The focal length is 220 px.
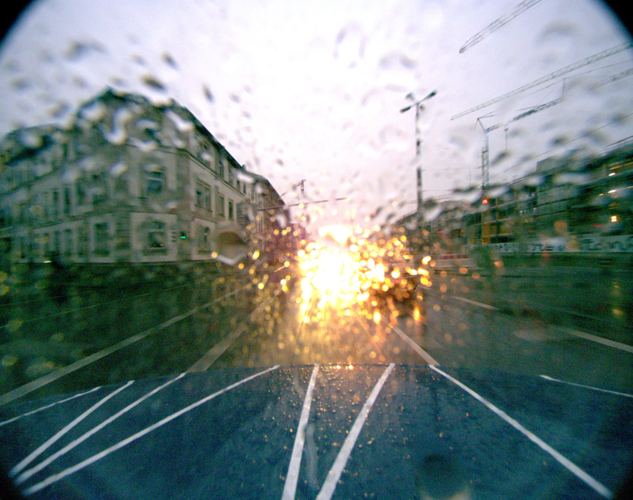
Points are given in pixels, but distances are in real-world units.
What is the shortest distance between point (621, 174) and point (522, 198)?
1659cm

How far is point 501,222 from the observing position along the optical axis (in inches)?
2261

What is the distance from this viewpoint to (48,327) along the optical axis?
17.8ft

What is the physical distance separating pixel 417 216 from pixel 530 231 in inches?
2018

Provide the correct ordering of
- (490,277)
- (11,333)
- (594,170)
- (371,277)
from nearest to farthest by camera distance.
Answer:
(11,333) < (371,277) < (490,277) < (594,170)

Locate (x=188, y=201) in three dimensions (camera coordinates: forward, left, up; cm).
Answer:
(1709, 994, 393)

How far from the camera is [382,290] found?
8246 millimetres

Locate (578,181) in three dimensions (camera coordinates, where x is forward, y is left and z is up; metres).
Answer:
(39.30, -46.04, 12.59)

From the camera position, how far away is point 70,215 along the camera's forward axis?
1861 cm

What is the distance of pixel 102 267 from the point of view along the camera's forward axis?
15.7 m

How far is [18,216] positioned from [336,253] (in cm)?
3637

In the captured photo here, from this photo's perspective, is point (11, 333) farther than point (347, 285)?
No

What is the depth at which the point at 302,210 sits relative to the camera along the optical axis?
75.8 metres

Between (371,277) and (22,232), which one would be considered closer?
(371,277)

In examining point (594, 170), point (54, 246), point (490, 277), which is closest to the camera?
point (490, 277)

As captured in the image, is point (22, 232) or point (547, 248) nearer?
point (22, 232)

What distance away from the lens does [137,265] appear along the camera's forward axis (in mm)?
15045

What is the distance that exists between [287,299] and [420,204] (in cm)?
1267

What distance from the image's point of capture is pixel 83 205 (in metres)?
17.2

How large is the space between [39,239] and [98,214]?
14470mm

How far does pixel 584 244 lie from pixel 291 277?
139 feet

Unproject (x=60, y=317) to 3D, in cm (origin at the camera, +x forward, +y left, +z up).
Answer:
(635, 734, -187)

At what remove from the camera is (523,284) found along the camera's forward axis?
31.3 ft
